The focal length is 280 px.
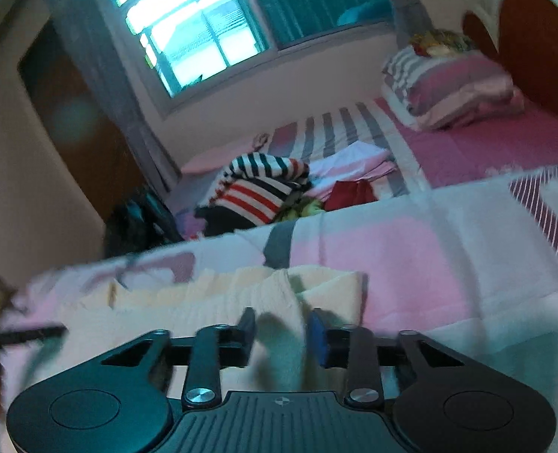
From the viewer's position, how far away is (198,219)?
0.955 metres

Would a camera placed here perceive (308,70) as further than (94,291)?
Yes

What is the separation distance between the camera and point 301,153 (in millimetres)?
1166

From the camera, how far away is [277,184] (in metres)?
0.702

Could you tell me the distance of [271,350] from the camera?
5.15 inches

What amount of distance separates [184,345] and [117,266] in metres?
0.352

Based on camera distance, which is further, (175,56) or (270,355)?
(175,56)

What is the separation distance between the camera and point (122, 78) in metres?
1.511

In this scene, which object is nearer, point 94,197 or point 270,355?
point 270,355

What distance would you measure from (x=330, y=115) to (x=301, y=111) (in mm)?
216

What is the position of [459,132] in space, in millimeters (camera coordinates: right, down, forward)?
(639, -351, 803)

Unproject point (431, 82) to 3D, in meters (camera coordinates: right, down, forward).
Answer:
(0.556, -0.550, 0.824)

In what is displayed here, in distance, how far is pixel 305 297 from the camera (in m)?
0.159

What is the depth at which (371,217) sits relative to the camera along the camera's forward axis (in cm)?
23.3

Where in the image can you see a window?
(193,38)

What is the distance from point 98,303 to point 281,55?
1.625 metres

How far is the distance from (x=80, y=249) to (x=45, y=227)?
16.94 inches

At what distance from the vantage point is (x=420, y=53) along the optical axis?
2.984 ft
